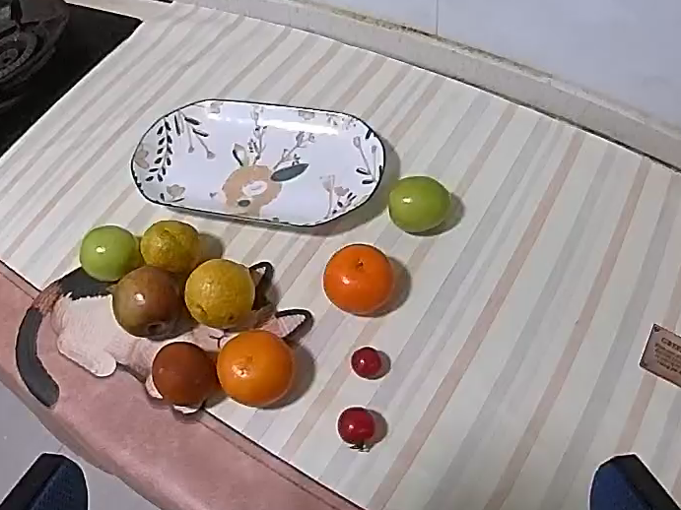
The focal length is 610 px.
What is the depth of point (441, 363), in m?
0.52
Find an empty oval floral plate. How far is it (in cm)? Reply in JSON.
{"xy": [259, 164], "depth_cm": 64.6}
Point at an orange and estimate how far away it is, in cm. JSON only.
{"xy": [254, 368], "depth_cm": 48.4}
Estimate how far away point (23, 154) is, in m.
0.71
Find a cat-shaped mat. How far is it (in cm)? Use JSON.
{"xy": [87, 342], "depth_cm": 56.2}
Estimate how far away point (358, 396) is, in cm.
51.3
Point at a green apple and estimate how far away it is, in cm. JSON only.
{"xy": [419, 204], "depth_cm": 55.6}
